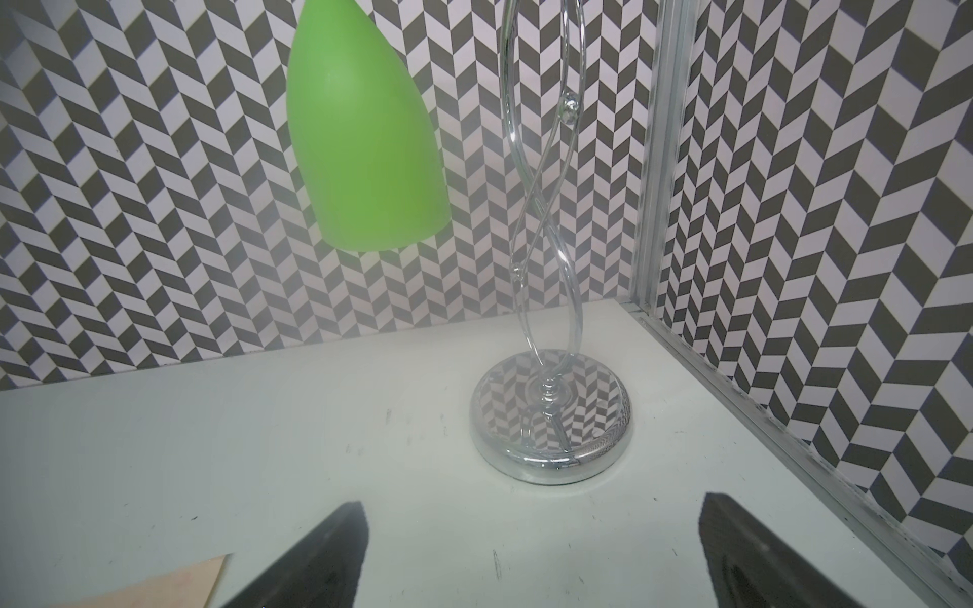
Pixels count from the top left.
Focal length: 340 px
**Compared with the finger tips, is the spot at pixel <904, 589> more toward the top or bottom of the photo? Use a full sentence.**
The spot at pixel <904, 589> is nearer the bottom of the photo than the finger tips.

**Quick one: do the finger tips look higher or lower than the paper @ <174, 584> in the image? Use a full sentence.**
The finger tips are higher in the image.

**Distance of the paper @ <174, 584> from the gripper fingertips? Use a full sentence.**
The Euclidean distance from the gripper fingertips to the paper @ <174, 584> is 25.3 centimeters.

